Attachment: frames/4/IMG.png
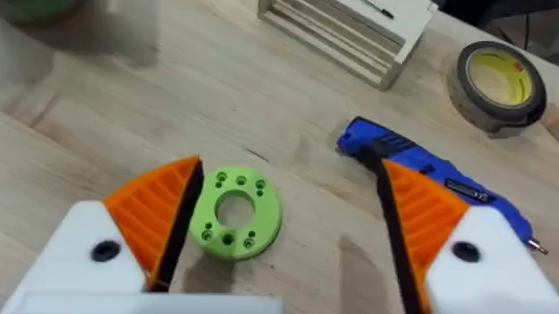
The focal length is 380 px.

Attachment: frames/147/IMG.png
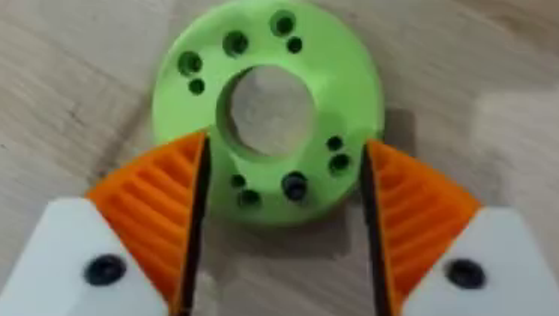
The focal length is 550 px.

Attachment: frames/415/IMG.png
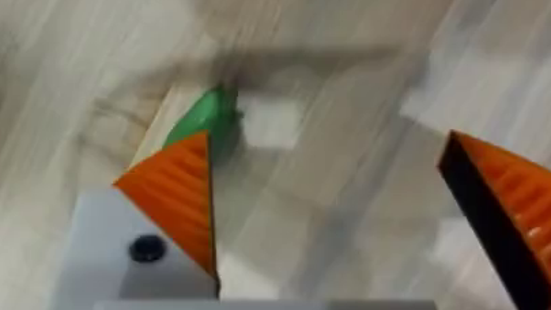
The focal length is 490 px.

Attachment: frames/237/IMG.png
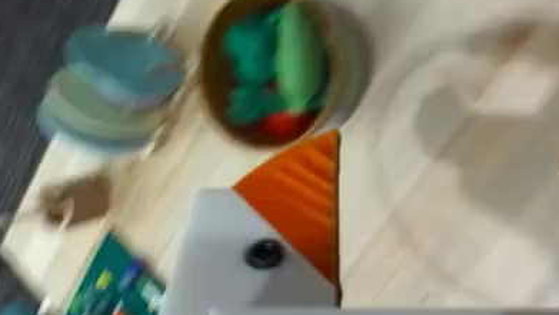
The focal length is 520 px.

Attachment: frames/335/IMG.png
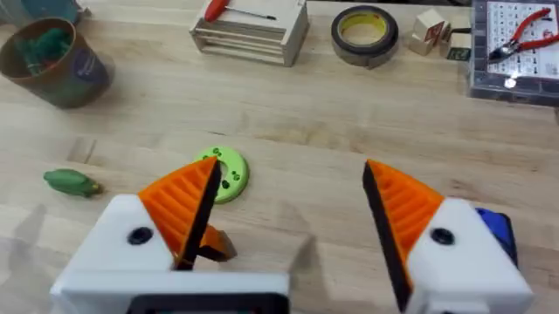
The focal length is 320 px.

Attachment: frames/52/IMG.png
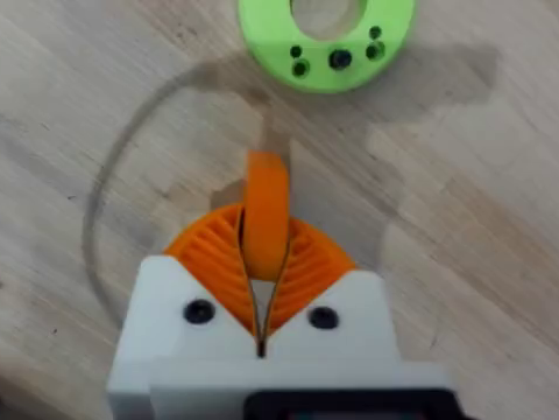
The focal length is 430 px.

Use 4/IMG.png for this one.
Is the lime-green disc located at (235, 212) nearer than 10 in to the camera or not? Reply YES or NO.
NO
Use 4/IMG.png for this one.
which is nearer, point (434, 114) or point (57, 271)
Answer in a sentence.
Comparing point (434, 114) and point (57, 271), the smaller distance from the camera belongs to point (57, 271).
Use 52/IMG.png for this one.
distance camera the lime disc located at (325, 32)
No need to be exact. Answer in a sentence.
Relative to the camera, the lime disc located at (325, 32) sits at a depth of 9 in.
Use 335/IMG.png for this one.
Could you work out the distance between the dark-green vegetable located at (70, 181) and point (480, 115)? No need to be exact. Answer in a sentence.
Measured point to point, the dark-green vegetable located at (70, 181) and point (480, 115) are 24 in apart.
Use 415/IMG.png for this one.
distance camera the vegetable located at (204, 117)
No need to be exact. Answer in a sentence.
Measured from the camera, the vegetable located at (204, 117) is 12 in away.
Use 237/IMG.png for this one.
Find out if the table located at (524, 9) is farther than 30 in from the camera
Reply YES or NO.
NO
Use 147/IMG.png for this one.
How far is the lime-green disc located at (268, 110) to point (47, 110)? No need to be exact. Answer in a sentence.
The straight-line distance between the lime-green disc located at (268, 110) and point (47, 110) is 4 in.
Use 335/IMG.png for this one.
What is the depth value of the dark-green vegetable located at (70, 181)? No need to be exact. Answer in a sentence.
Judging by eye, the dark-green vegetable located at (70, 181) is 19 in from the camera.
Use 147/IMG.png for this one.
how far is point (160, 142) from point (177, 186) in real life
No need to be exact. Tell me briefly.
The straight-line distance between point (177, 186) and point (160, 142) is 2 in.
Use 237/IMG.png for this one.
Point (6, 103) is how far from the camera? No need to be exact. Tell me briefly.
The range from the camera to point (6, 103) is 87 in.
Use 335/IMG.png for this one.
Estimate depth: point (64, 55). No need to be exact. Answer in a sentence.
The estimated depth of point (64, 55) from the camera is 20 in.
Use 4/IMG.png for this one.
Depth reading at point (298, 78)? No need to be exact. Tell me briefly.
Point (298, 78) sits 18 in from the camera.
